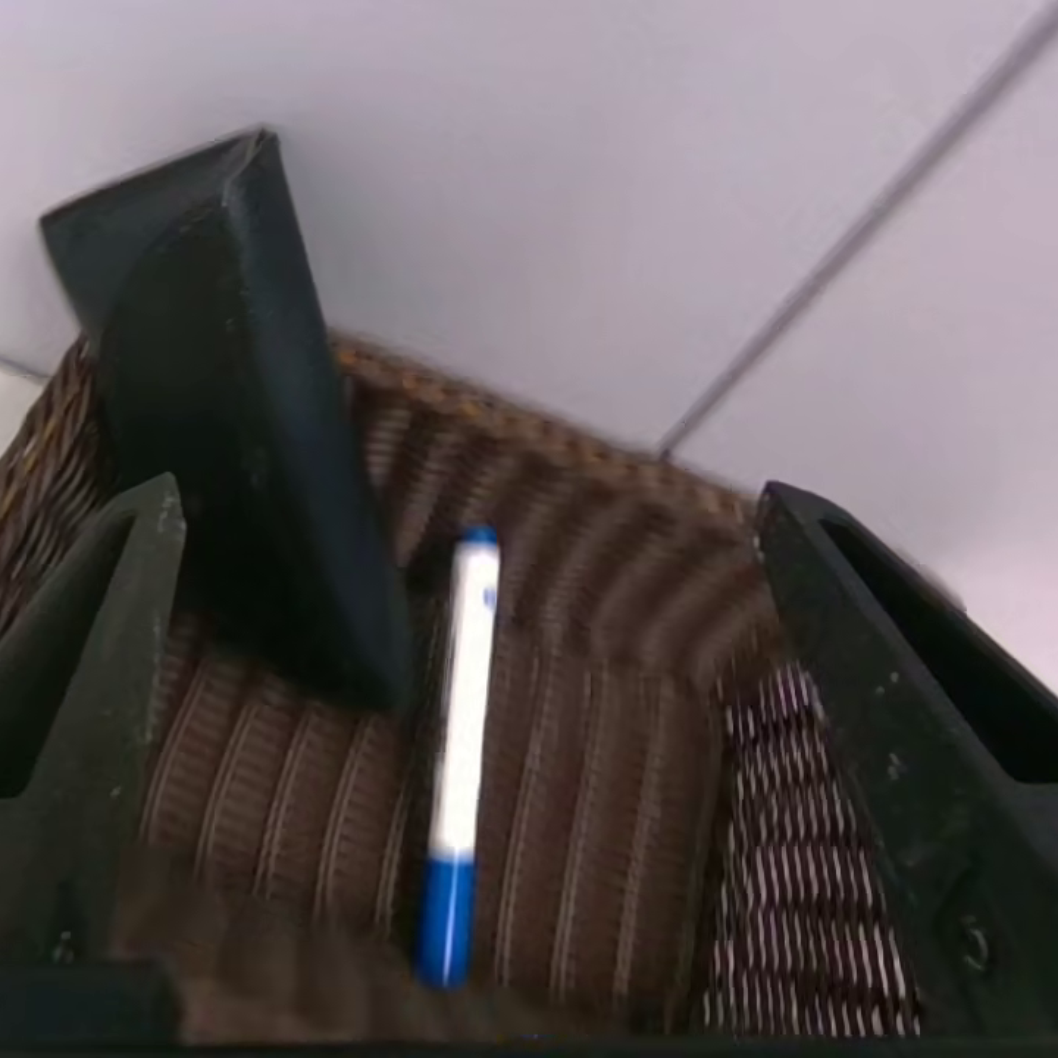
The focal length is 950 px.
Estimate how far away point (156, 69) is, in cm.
24.5
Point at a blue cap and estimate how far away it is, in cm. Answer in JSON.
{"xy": [448, 920], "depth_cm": 31.4}
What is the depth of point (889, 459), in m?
0.28
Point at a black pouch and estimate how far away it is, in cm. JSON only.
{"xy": [227, 412], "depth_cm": 25.5}
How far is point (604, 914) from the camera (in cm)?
34.5
